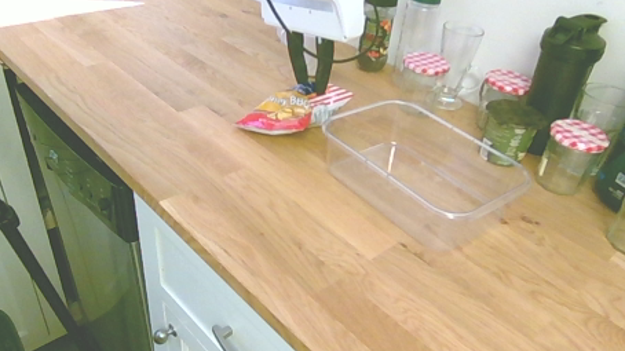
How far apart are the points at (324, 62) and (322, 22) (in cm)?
6.5
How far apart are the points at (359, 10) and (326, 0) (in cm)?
5.0
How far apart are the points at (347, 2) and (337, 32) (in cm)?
4.5
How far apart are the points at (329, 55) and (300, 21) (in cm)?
6.8
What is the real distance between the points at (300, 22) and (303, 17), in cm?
1.2
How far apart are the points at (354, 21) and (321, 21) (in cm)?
5.4
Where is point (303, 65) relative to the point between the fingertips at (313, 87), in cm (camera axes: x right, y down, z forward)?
-1.6, -3.7, 0.0
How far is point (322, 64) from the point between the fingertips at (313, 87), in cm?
6.5
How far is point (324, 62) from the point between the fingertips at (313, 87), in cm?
6.6
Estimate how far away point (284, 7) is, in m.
0.836
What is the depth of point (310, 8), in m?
0.794
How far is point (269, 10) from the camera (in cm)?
86.6
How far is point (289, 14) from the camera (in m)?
0.833
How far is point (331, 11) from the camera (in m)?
0.765
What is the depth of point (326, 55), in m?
0.828
